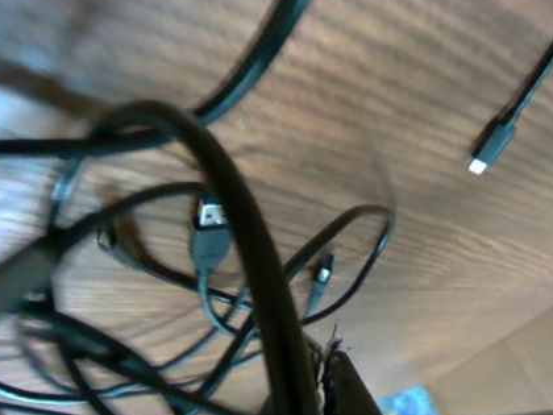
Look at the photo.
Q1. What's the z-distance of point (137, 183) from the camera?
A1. 6.2in

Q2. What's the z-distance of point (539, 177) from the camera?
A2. 10.8in

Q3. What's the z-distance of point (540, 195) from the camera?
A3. 11.9in

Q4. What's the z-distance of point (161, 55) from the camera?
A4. 4.9in

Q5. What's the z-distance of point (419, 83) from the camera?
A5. 6.5in

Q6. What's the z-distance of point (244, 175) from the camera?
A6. 6.8in

